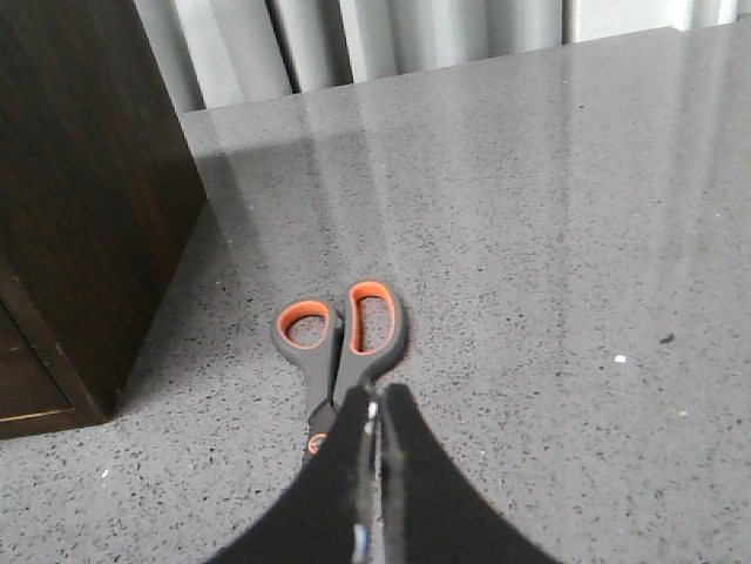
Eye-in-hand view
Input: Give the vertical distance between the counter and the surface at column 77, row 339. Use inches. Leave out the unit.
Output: 1.9
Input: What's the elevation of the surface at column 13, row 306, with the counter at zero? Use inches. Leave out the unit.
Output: 3.2
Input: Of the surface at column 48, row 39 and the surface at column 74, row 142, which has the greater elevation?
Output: surface at column 48, row 39
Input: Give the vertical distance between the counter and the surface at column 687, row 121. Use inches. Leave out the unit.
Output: 0.0
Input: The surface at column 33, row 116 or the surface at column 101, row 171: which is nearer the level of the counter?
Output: surface at column 101, row 171
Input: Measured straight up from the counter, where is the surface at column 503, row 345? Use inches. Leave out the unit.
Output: 0.0
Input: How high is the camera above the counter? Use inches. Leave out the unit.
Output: 8.4
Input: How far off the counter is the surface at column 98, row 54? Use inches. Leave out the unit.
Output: 5.8
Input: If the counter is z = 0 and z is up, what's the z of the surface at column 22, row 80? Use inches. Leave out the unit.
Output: 6.3
